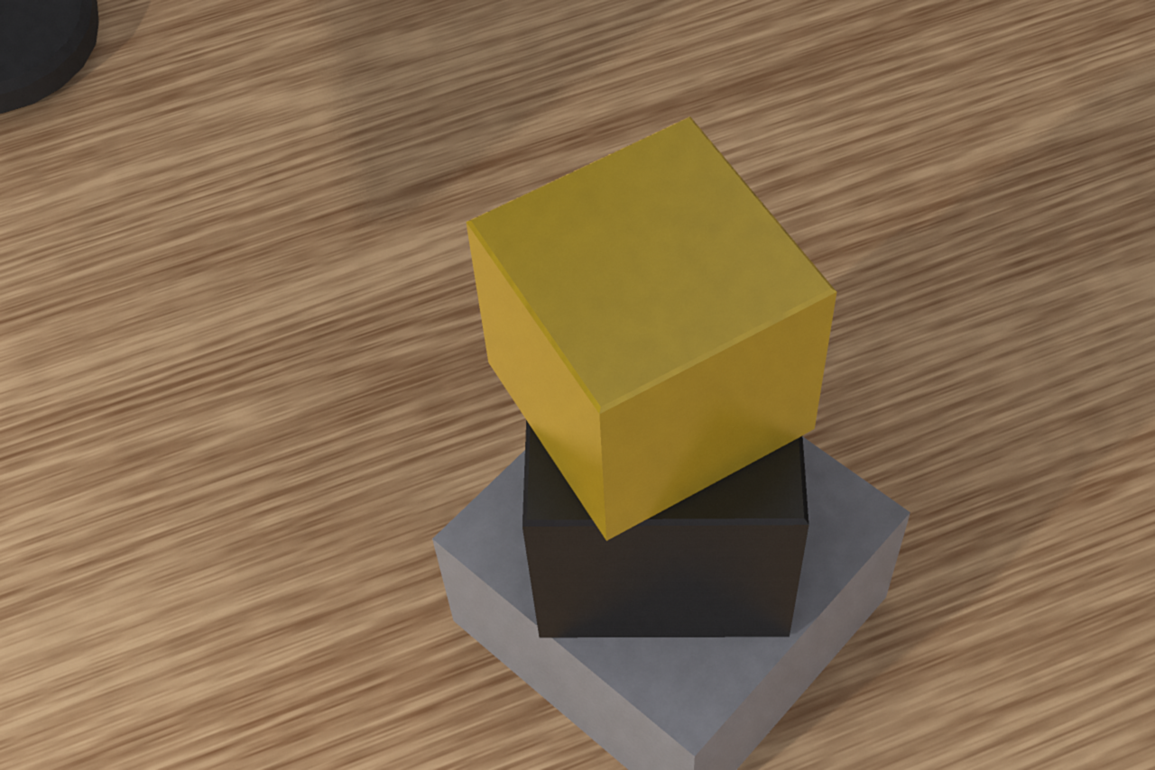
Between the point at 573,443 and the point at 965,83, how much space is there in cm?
20.4

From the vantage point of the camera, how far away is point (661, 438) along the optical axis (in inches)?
8.72

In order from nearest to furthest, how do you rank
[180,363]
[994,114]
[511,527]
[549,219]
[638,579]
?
[549,219] → [638,579] → [511,527] → [180,363] → [994,114]

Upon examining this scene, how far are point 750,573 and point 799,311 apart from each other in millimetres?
56

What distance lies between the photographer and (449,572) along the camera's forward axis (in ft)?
0.97

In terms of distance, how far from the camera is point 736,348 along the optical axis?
213 mm

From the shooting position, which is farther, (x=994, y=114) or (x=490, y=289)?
(x=994, y=114)

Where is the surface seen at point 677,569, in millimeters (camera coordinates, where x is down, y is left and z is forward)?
(29, -16, 252)

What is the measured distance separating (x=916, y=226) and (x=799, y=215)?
27 mm

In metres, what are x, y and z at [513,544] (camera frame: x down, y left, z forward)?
(0.029, 0.011, 0.286)

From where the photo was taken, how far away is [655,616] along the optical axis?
26.7 centimetres

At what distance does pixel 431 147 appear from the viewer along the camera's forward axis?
1.262 ft

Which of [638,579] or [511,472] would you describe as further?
[511,472]

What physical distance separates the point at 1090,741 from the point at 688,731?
0.09 m

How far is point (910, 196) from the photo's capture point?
1.216ft

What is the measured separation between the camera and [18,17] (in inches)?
15.75

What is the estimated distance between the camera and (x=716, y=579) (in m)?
0.26

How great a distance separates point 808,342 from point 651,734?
3.36 inches

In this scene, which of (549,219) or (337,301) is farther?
(337,301)

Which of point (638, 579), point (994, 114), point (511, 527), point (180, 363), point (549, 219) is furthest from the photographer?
point (994, 114)

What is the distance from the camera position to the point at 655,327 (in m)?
0.21

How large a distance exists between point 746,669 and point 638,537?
0.04 metres

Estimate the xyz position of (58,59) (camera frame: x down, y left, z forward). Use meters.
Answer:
(-0.080, 0.128, 0.393)
